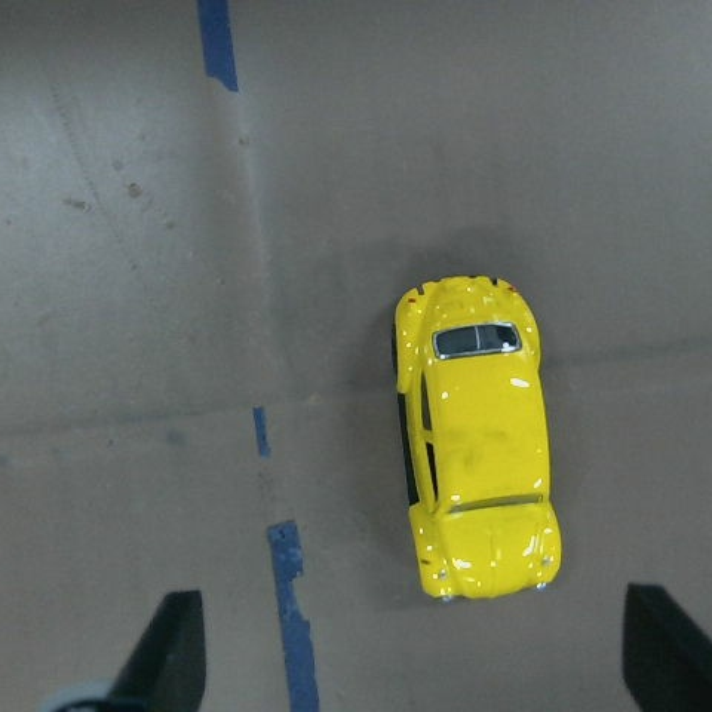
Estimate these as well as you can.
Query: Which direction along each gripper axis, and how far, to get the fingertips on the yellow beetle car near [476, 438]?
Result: right by 0.9 inches / up by 1.2 inches / forward by 1.8 inches
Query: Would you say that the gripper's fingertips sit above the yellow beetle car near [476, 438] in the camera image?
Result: no
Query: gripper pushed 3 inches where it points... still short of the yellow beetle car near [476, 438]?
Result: no
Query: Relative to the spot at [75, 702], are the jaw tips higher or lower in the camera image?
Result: higher
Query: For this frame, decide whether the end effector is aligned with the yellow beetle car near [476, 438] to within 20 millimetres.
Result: no
